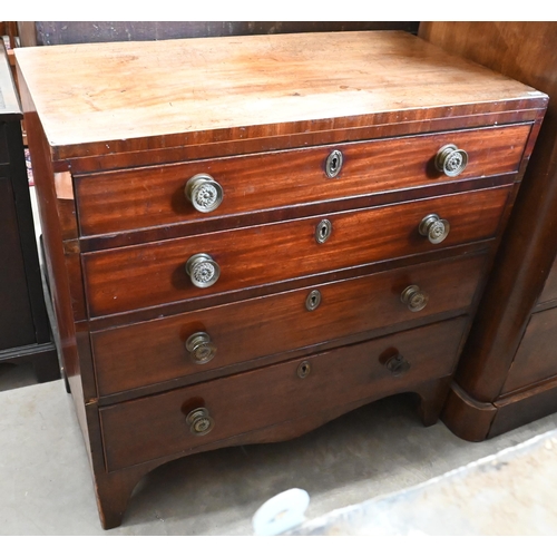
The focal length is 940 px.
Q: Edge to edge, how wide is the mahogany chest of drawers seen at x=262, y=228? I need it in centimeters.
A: 100.3 cm
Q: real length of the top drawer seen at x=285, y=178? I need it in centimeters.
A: 80.2 cm
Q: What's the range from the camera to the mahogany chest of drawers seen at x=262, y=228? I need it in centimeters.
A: 172.9 cm
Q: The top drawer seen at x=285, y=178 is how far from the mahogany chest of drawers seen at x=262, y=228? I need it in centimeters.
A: 10.6 cm
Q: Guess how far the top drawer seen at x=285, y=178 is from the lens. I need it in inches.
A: 66.4 in
